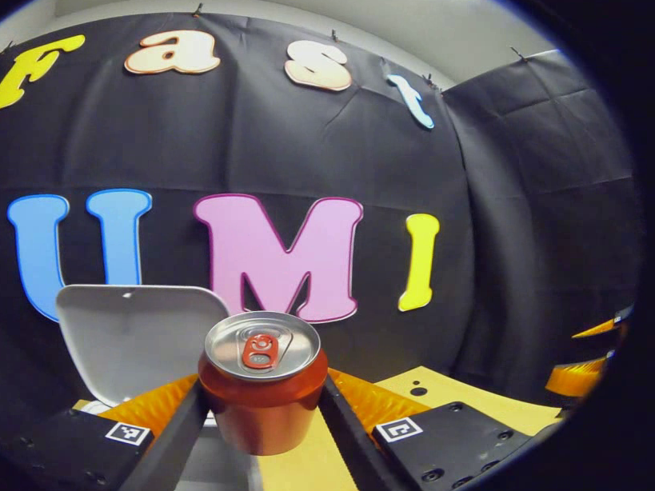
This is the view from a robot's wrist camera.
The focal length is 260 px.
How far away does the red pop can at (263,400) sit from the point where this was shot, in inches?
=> 3.4 inches from the camera.
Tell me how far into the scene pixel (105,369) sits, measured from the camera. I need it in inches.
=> It's 6.3 inches away.
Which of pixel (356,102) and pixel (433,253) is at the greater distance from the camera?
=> Pixel (433,253) is the more distant one.
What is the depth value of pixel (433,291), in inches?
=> Maybe 29.4 inches.
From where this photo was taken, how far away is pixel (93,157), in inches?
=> Estimated at 12.0 inches.
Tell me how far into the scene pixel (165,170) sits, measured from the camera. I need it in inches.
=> Looks like 15.3 inches.
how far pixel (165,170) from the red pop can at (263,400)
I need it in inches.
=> About 18.5 inches apart.
